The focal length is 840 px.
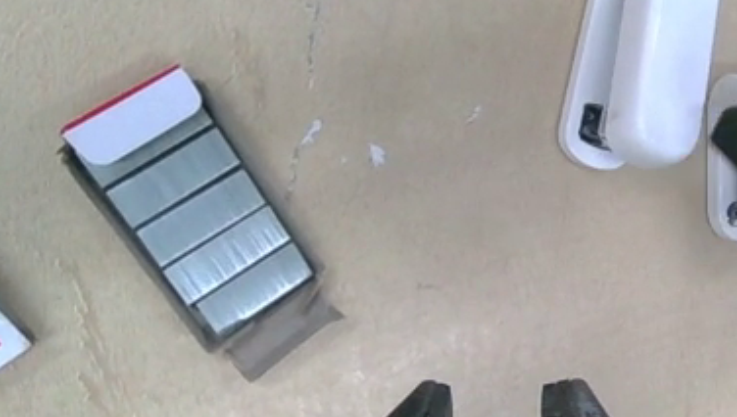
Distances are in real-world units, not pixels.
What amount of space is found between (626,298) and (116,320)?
176 mm

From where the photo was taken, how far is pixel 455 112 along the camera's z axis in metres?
0.285

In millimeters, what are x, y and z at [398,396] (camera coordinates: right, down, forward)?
(11, 63, 285)

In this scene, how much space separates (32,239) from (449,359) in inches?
5.13

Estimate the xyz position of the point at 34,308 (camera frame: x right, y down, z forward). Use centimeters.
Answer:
(-8.8, 2.8, 25.1)

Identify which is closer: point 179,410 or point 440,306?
point 179,410

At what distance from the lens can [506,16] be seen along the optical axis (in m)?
0.289

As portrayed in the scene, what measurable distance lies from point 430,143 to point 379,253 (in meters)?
0.040

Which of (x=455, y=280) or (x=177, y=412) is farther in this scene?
(x=455, y=280)

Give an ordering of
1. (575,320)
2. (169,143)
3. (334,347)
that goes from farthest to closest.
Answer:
(575,320) → (334,347) → (169,143)

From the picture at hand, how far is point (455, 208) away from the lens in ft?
0.942

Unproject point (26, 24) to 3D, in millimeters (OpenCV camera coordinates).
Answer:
(-87, -48, 247)

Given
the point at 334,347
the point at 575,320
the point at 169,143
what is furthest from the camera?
the point at 575,320

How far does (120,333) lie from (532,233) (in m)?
0.136

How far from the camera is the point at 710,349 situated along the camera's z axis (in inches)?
12.83

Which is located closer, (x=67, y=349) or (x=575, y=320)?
(x=67, y=349)

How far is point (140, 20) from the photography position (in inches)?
10.03

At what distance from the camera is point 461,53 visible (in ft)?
0.933

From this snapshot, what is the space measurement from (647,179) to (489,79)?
0.249 ft

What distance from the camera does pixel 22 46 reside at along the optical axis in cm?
24.7

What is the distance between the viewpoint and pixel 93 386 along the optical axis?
25.7 centimetres

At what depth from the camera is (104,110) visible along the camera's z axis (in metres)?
0.240

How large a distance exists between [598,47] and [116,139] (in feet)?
0.519
